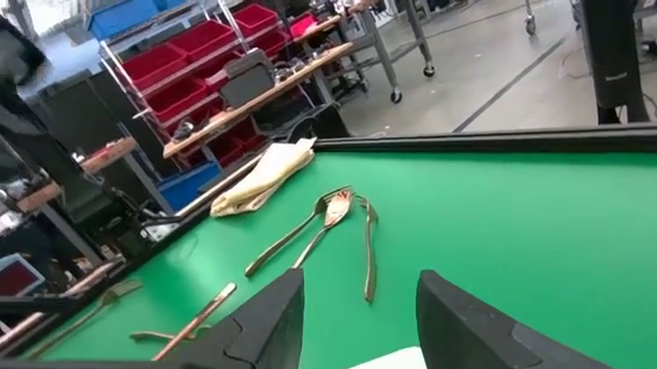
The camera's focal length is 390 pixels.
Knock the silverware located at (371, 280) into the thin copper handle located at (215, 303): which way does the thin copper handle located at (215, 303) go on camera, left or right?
left
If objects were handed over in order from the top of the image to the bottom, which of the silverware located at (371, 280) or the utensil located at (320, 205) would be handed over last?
the silverware
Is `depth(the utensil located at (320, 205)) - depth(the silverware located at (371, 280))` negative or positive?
positive
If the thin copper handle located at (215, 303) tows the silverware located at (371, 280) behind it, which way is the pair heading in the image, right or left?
left
